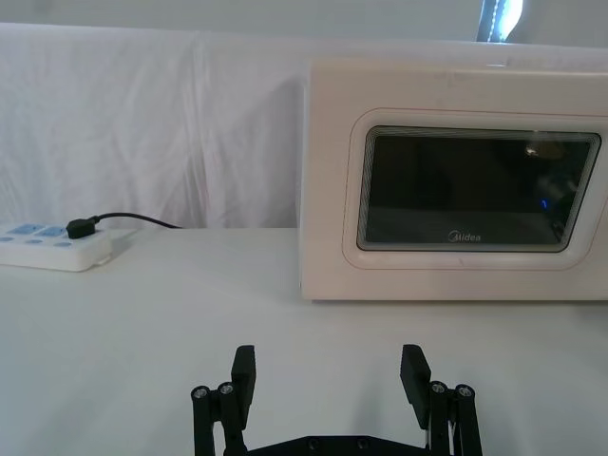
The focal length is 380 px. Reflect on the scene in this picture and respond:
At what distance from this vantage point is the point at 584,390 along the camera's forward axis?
0.31 m

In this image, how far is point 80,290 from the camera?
435 mm

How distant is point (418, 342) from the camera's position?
0.37 metres

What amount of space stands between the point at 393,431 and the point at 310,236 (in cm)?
19.2

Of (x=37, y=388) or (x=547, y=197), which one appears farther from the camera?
(x=547, y=197)

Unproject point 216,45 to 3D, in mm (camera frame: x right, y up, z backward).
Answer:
(-143, 289, -589)

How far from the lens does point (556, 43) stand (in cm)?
86.2

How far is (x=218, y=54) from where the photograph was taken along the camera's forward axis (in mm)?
592

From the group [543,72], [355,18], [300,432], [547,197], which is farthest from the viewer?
[355,18]

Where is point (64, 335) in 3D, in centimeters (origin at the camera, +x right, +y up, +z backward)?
(-23.4, -10.3, -35.9)

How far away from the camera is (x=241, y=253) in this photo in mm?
545

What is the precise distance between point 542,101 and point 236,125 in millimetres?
447

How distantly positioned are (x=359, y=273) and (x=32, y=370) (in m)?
0.31

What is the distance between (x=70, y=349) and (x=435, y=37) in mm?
893

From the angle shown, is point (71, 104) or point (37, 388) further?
point (71, 104)

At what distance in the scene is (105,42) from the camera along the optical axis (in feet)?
1.88

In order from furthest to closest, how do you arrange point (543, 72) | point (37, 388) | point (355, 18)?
point (355, 18), point (543, 72), point (37, 388)

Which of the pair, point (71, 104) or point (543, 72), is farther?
point (71, 104)

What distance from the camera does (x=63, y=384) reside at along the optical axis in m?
0.30

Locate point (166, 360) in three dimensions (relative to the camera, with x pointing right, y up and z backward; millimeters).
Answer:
(-125, -118, -334)

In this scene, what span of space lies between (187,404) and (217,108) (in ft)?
1.55

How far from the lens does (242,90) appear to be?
0.61 metres

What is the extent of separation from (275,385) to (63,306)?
259 millimetres
